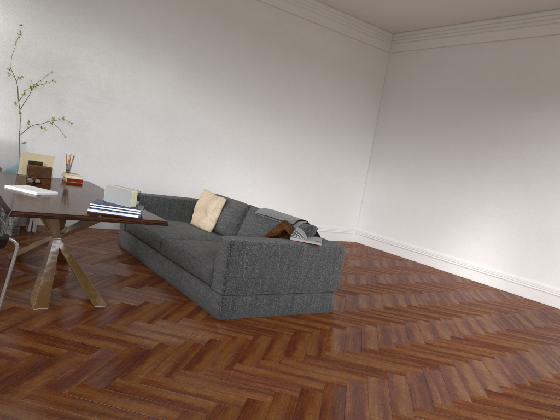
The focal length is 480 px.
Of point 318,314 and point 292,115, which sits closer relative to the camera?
point 318,314

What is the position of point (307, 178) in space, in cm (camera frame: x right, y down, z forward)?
(49, -75, 859)

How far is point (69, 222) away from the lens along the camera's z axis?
21.1 feet

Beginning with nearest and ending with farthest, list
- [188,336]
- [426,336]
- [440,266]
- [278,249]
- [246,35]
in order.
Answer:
1. [188,336]
2. [278,249]
3. [426,336]
4. [246,35]
5. [440,266]

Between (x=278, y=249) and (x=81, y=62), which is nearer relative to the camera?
(x=278, y=249)

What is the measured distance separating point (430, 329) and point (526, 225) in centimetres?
328

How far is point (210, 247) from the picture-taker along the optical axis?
463 centimetres

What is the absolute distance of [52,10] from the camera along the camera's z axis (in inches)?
230

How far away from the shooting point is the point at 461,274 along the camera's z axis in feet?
25.0

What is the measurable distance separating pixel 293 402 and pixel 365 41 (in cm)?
749

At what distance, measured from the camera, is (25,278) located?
4.06 metres

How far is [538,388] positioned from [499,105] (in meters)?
5.02

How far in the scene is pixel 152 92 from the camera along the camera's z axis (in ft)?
22.1

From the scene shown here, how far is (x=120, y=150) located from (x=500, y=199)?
18.1 ft

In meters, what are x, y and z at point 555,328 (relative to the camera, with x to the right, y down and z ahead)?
(3.03, 1.19, 5.34)

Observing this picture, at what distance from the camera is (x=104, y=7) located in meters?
6.17

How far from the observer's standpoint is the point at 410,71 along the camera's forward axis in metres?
8.73

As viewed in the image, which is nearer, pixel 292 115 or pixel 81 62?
pixel 81 62

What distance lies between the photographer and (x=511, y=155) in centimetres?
711

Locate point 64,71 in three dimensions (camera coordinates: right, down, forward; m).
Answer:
(-2.69, -1.86, 6.05)

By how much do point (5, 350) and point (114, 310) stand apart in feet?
3.17

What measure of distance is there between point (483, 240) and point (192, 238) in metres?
4.62

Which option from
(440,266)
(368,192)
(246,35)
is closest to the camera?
(246,35)
